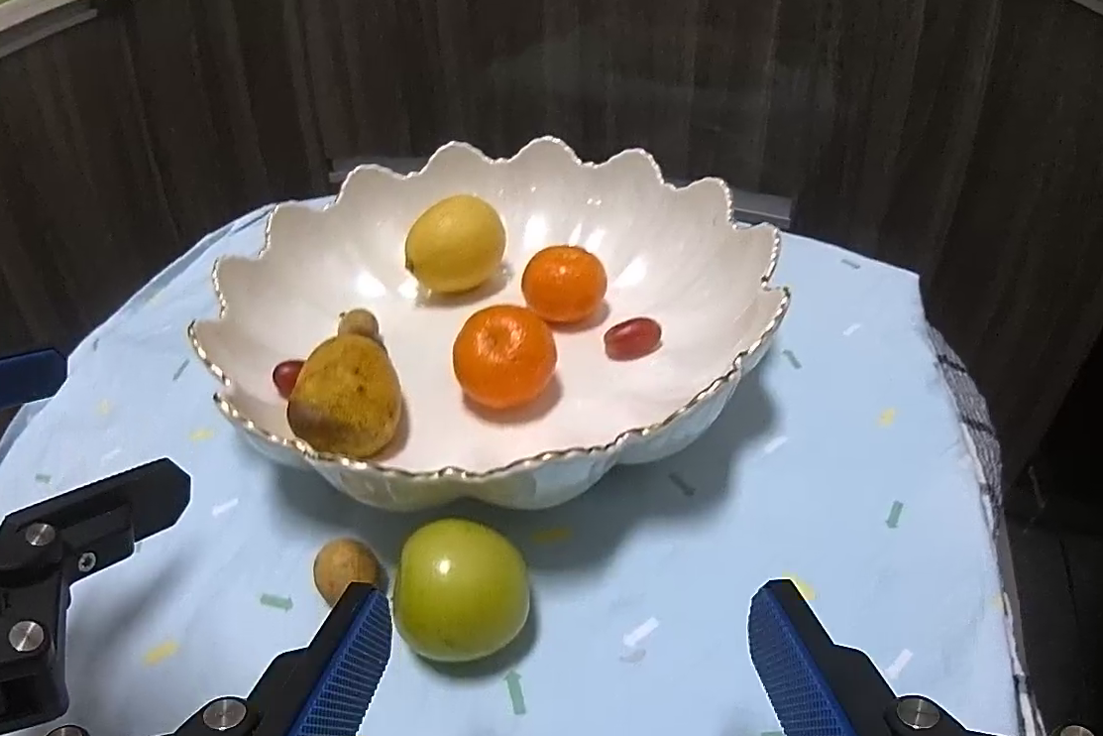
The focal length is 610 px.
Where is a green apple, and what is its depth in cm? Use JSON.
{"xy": [463, 604], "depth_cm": 17.7}
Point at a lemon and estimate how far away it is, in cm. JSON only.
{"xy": [458, 237], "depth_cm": 31.8}
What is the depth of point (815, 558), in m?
0.222
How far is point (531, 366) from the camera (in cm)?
26.2
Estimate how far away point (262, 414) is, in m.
0.228
